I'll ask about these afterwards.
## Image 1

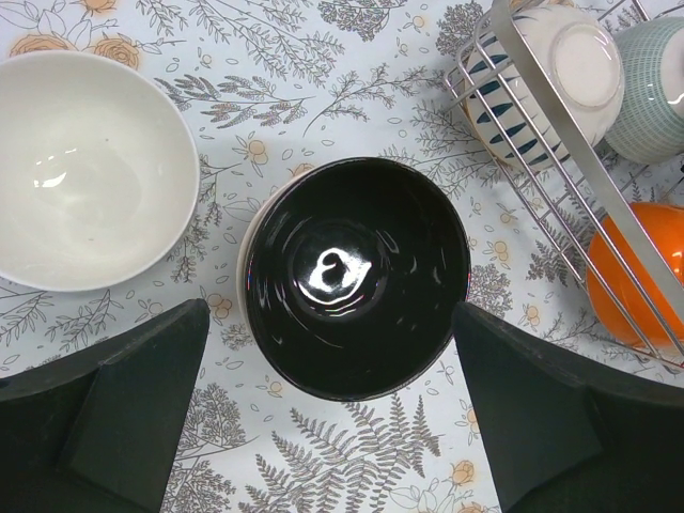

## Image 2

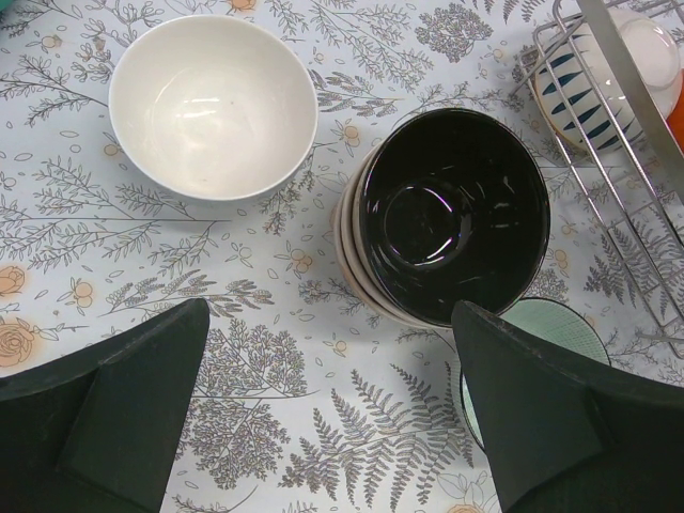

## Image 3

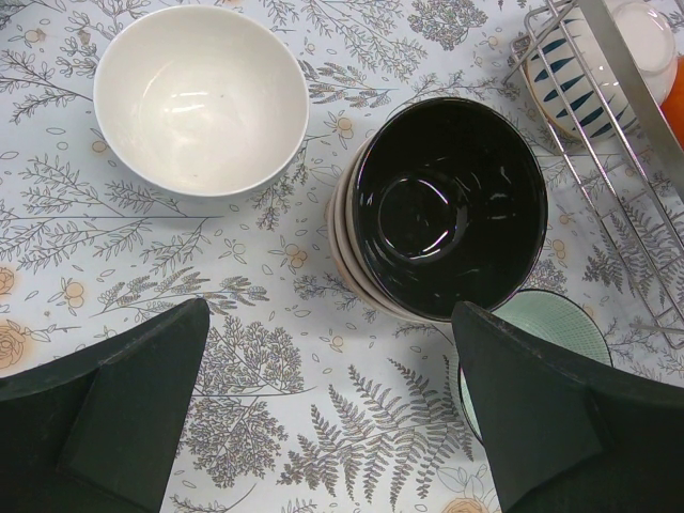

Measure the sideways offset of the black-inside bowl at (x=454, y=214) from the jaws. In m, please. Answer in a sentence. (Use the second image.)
Measured left/right from the fingertips, the black-inside bowl at (x=454, y=214) sits 0.076 m to the right.

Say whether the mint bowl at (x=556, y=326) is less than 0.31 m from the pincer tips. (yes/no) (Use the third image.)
Yes.

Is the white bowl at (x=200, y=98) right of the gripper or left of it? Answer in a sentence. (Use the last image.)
To line up with the white bowl at (x=200, y=98), the gripper must shift left.

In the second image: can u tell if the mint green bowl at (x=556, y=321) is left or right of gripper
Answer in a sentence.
For alignment with the mint green bowl at (x=556, y=321), the direction of travel is right.

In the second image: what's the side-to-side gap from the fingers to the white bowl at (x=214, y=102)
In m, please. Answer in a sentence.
With respect to the gripper tips, the lateral displacement of the white bowl at (x=214, y=102) is 0.081 m to the left.

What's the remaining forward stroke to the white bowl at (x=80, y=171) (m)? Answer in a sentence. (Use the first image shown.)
Depth-wise, along the approach, the white bowl at (x=80, y=171) lies in front of the fingers by 0.114 m.

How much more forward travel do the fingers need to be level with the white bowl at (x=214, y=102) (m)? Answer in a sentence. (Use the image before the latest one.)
The forward distance from the fingertips along the gripper's axis to the white bowl at (x=214, y=102) is 0.182 m.

